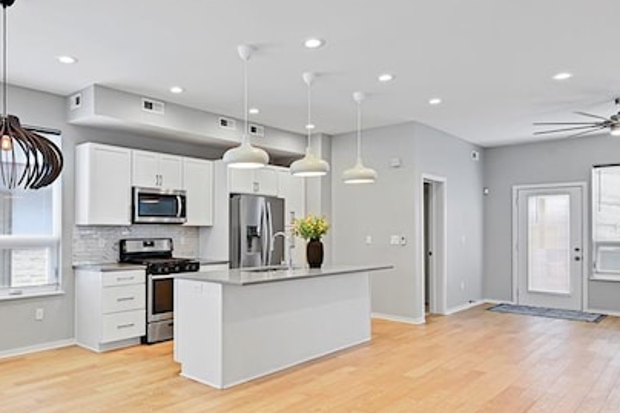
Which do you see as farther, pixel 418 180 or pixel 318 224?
pixel 418 180

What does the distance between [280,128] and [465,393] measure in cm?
453

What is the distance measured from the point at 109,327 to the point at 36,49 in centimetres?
285

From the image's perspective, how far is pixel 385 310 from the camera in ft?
24.2

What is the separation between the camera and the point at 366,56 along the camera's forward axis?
4.44 metres

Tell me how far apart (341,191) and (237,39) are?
429 cm

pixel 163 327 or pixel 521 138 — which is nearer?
pixel 163 327

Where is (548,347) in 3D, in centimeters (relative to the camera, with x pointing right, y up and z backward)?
(261, -158, -583)

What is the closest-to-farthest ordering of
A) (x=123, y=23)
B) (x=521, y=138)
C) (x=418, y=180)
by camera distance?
(x=123, y=23), (x=418, y=180), (x=521, y=138)

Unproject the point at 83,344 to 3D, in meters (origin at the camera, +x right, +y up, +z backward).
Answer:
(-2.52, -1.54, -5.07)

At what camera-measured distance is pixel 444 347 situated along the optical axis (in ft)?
18.5

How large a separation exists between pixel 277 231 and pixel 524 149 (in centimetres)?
477

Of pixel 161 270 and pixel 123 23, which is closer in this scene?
pixel 123 23

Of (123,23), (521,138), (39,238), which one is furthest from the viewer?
(521,138)

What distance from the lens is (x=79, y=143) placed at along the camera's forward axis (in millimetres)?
5267

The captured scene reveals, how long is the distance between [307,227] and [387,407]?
6.46ft

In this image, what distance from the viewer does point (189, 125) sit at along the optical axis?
589cm

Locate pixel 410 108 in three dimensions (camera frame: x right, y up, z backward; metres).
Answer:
(1.23, 1.24, -6.43)

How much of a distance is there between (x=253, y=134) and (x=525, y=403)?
4619 millimetres

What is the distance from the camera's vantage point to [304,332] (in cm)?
479

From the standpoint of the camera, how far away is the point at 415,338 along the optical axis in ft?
19.9

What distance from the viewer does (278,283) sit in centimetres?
448

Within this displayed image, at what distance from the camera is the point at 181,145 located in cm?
652
